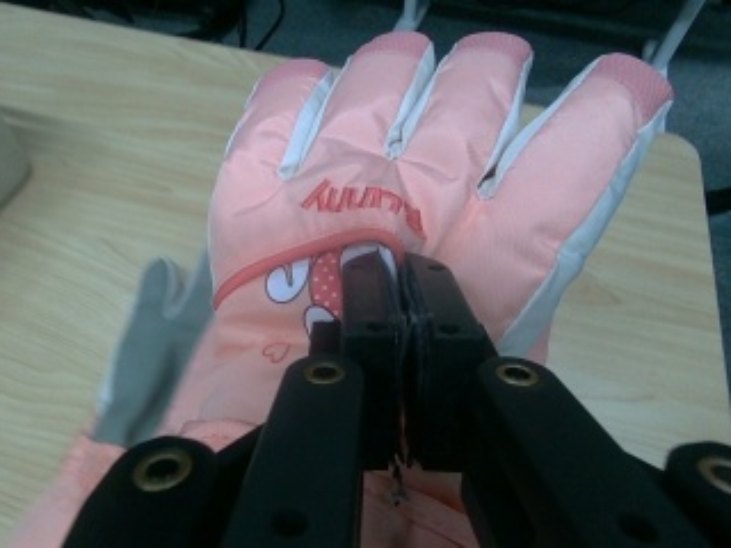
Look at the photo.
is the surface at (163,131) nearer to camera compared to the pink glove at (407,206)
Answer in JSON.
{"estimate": false}
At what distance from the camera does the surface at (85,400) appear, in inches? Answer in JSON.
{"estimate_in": 11.0}
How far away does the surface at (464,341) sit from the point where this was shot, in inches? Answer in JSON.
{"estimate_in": 3.1}
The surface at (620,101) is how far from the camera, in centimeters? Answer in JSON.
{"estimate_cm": 13.6}
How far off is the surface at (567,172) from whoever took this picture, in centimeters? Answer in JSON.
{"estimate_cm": 13.1}
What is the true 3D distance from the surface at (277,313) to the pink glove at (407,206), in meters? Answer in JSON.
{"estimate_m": 0.044}
